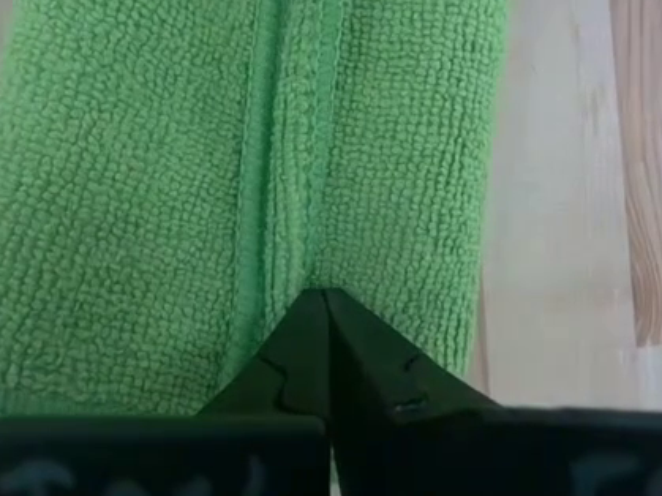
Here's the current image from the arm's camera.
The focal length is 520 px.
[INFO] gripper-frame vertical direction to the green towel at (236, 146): up
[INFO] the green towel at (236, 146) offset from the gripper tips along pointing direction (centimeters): 1.1
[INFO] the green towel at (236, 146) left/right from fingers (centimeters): left: 1.7
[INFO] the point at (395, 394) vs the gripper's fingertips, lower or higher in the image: lower
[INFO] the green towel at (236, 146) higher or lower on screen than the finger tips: higher
